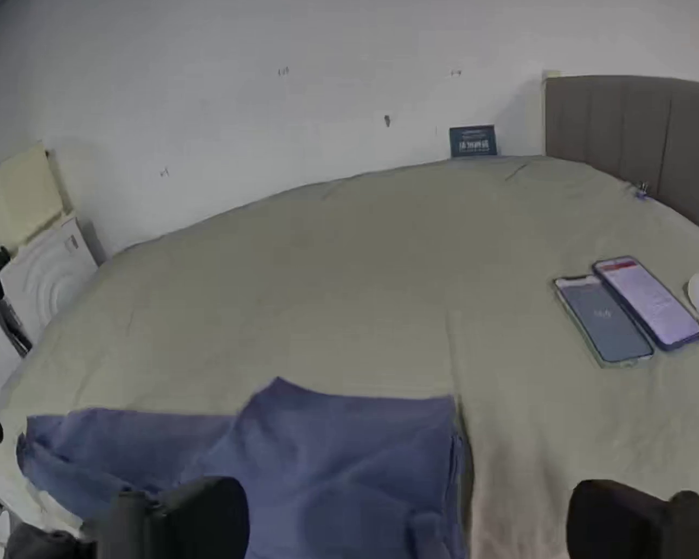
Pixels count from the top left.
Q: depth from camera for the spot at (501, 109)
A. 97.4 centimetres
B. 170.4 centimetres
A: A
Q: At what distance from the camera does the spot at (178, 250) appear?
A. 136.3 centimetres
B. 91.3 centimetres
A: B
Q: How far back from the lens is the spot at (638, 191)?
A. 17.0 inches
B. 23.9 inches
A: A
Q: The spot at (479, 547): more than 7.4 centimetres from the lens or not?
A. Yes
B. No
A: A
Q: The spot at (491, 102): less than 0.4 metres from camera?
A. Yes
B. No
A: B
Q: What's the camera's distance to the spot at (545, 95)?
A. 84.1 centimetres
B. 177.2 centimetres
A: A
